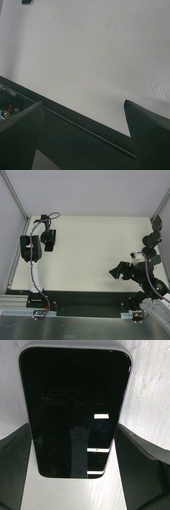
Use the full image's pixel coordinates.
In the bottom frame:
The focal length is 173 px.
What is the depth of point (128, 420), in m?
0.146
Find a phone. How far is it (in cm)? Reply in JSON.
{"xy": [75, 400], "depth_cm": 12.3}
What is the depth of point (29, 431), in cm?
13.6
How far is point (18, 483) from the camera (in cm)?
10.8
